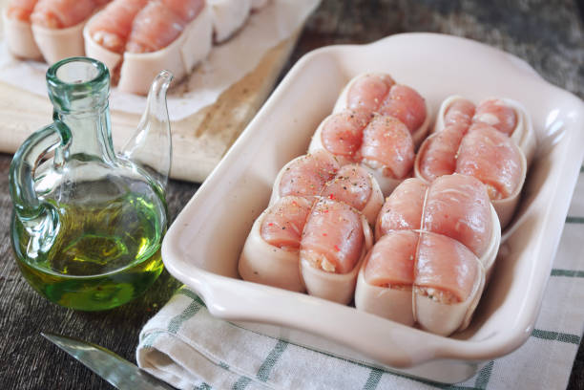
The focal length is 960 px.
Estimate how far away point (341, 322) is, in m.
0.508
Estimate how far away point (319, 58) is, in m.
0.748
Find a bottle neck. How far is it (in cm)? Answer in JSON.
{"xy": [89, 134], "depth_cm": 57.6}
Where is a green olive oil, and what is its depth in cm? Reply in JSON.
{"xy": [97, 253], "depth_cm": 59.2}
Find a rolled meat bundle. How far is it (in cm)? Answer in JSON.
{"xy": [431, 254], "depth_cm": 55.0}
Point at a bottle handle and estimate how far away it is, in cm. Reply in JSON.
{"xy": [25, 184], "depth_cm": 54.6}
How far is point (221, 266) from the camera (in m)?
0.592
